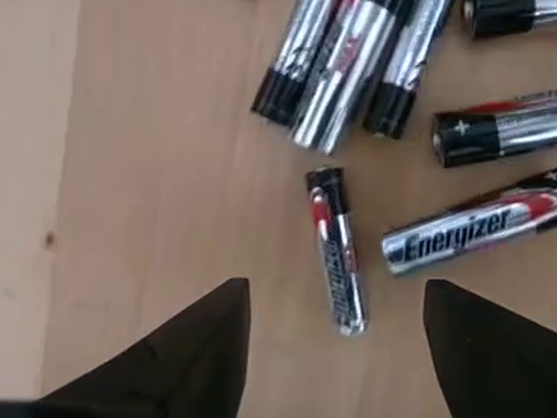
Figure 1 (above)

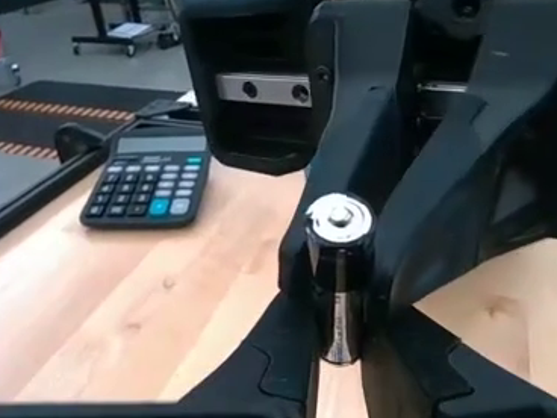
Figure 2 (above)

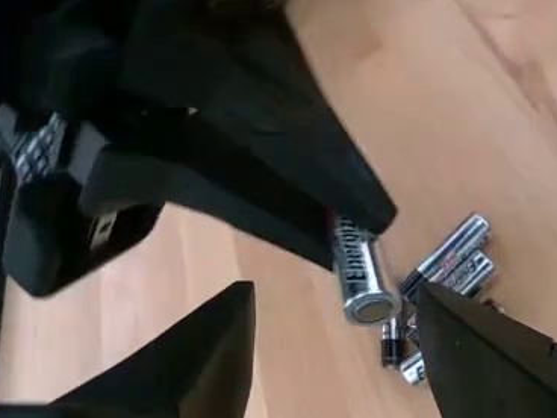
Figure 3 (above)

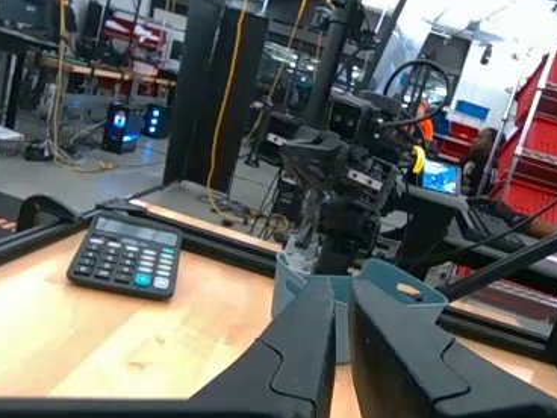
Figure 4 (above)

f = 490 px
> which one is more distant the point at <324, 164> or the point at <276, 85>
the point at <276, 85>
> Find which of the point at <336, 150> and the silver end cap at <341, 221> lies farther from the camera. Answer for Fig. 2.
the point at <336, 150>
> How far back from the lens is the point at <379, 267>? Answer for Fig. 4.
67.8 centimetres
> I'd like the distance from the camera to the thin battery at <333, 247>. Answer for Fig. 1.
12.5 centimetres
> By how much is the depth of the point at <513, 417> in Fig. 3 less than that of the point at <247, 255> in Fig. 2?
39.3 centimetres
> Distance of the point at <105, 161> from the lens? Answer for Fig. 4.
437.8 centimetres
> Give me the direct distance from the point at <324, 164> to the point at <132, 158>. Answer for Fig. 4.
459.2 centimetres
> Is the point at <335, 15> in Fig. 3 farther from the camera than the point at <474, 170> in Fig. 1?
yep
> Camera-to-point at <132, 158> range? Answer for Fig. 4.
488.0 centimetres
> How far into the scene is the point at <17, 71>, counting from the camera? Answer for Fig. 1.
13.9 centimetres
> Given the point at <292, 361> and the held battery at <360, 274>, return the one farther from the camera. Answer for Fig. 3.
the point at <292, 361>
